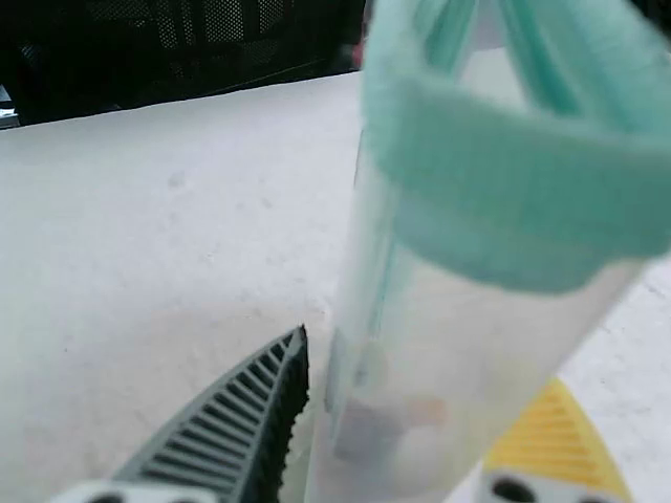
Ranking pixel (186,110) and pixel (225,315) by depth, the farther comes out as pixel (186,110).
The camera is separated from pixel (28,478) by 21.9 cm.
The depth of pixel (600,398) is 25.6 cm.
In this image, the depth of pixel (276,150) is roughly 40.4 cm.
